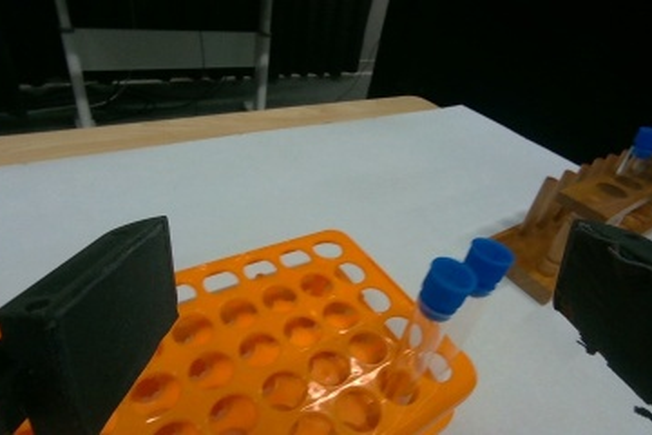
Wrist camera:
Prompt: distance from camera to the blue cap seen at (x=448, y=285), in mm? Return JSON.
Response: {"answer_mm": 131}

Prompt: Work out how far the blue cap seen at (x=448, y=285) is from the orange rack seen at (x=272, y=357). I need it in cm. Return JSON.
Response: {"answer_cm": 9.1}

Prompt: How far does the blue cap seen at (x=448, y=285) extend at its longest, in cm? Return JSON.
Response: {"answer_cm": 2.3}

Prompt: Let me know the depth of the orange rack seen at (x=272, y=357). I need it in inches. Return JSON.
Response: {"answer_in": 7.1}

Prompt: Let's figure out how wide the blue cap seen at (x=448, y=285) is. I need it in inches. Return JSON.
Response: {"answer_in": 0.6}

